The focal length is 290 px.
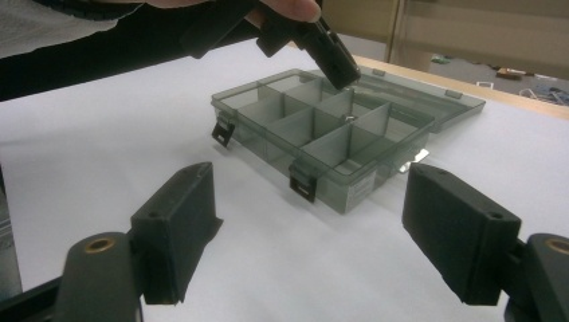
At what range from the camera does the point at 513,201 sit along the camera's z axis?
9.29 inches

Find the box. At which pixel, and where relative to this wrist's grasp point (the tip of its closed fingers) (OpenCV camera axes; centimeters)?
(336,134), offset (3.7, -3.2, 14.4)

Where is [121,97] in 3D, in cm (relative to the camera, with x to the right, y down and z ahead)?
(-23.7, -9.5, 42.3)

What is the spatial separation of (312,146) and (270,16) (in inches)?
4.07

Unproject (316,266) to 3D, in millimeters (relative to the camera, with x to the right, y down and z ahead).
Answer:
(22, 70, 196)

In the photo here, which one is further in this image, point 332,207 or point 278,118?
point 278,118

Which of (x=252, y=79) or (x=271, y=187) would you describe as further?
(x=252, y=79)

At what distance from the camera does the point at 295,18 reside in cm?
19.6

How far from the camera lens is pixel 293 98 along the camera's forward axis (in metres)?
0.311

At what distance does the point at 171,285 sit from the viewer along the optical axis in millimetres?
69

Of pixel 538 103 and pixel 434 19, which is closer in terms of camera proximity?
pixel 538 103

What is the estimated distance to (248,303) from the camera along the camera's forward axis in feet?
0.579

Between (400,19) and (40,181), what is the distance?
5.749 ft

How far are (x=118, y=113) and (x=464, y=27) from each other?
5.311ft

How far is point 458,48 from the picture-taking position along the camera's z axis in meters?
1.475

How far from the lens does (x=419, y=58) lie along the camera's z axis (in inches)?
75.09

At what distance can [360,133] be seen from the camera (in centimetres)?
25.9

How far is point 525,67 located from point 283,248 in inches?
64.99
